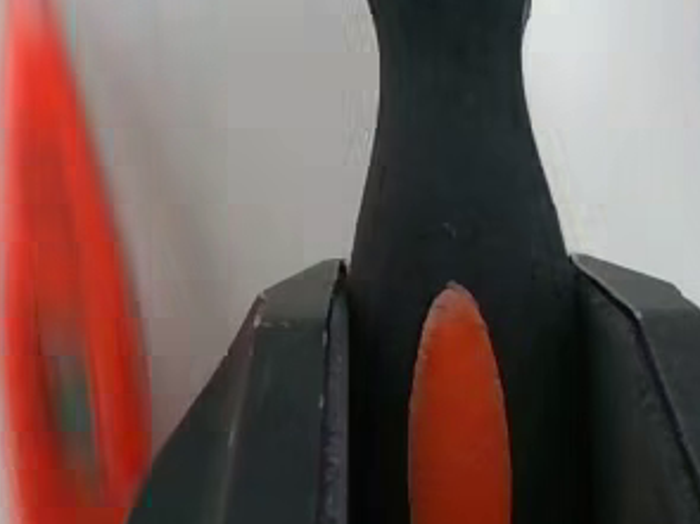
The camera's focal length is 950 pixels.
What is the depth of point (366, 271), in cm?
8.4
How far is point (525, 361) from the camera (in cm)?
8.0
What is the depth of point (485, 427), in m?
0.077
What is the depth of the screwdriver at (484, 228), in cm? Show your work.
Real size: about 1.8 cm
Edge pixels: (356, 230), (558, 228)
Apparent size = sqrt((558 - 356)^2 + (230 - 228)^2) = 202 px
Distance = focal length * real size / apparent size = 950 * 1.8 / 202 = 8.5 cm
